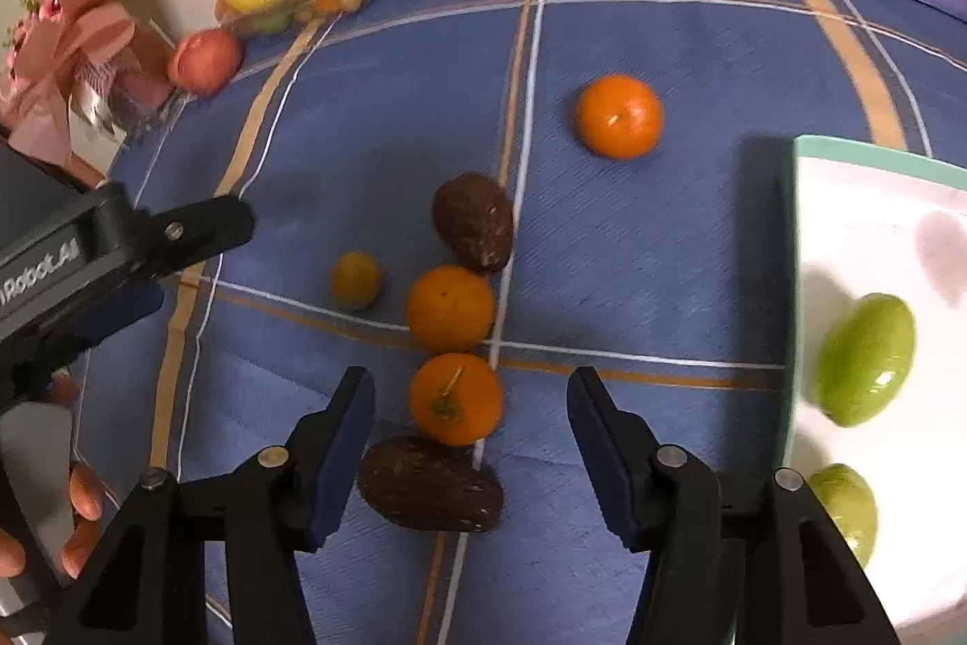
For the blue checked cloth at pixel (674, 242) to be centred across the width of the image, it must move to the left.
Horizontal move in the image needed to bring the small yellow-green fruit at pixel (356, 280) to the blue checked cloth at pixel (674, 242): right.
